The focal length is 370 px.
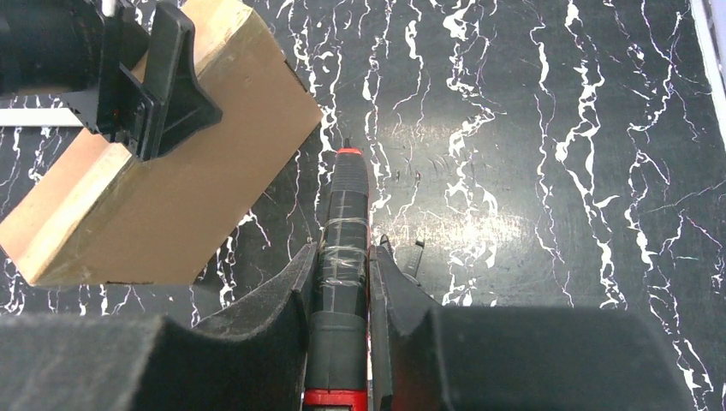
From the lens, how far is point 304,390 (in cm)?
10.2

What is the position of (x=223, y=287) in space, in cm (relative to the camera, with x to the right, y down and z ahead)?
(-16.4, 9.1, 43.2)

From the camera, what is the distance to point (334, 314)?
0.113 m

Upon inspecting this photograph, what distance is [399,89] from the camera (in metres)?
0.436

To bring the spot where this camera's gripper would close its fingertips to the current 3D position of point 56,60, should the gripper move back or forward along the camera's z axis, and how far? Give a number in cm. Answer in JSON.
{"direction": "forward", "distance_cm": 4.2}

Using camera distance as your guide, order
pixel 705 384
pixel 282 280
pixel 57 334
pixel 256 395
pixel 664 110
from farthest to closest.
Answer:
1. pixel 664 110
2. pixel 705 384
3. pixel 282 280
4. pixel 256 395
5. pixel 57 334

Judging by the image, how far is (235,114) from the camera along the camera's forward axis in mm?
327

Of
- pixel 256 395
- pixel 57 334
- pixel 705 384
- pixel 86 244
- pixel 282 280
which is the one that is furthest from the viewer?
pixel 705 384

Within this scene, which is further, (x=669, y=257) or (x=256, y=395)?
(x=669, y=257)

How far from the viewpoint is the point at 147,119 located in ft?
0.745

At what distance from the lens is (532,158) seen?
385 millimetres

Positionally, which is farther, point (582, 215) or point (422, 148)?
point (422, 148)

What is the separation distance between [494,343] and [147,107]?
249 mm

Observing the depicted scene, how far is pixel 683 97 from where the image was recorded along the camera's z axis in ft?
1.198

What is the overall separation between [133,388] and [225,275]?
16.99 inches

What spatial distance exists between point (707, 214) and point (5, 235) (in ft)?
1.940

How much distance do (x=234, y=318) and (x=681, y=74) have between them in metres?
0.481

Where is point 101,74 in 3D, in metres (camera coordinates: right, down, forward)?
(-0.147, -0.076, 0.205)

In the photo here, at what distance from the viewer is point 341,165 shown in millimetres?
171

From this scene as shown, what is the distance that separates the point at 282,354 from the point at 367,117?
386mm

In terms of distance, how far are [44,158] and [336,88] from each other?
1.482ft

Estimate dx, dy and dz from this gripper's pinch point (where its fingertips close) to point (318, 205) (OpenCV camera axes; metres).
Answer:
(-0.044, -0.023, 0.278)

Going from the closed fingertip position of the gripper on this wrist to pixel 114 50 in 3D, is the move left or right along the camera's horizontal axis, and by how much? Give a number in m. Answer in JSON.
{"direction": "left", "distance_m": 0.129}

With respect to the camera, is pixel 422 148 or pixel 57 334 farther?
pixel 422 148

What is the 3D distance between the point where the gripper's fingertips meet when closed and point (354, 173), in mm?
38

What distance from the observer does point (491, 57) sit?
419 millimetres

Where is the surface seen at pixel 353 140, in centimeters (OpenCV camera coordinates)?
(-1.2, -8.0, 43.5)
